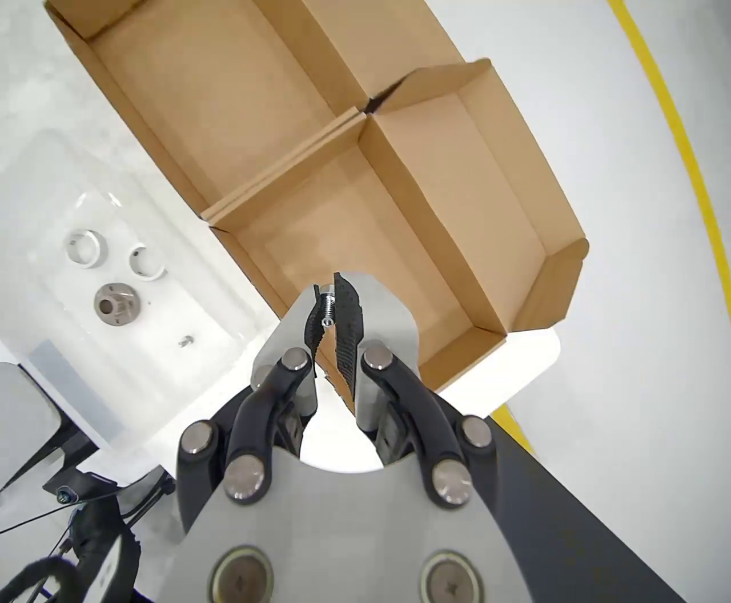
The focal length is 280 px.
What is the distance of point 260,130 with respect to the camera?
0.34 m

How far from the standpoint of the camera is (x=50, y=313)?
0.35m

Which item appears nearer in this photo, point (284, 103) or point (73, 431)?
point (284, 103)

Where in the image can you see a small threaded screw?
(328,309)

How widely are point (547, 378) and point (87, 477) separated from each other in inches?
50.08

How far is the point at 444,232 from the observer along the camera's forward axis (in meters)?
0.32

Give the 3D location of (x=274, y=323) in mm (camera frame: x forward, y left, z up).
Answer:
(377, 102, -43)

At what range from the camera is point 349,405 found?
330 millimetres

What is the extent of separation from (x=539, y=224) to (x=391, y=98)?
316 mm

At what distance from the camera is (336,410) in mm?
401

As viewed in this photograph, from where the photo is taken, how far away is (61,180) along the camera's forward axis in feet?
1.07

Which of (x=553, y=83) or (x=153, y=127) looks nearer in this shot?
(x=153, y=127)

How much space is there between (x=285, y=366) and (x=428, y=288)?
1.083ft

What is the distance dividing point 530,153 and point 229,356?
0.54 metres

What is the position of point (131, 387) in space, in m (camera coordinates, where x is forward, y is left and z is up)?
(0.369, 0.297, -0.131)

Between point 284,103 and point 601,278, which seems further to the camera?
point 601,278

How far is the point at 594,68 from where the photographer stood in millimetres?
534

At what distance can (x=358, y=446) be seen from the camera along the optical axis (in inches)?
16.18
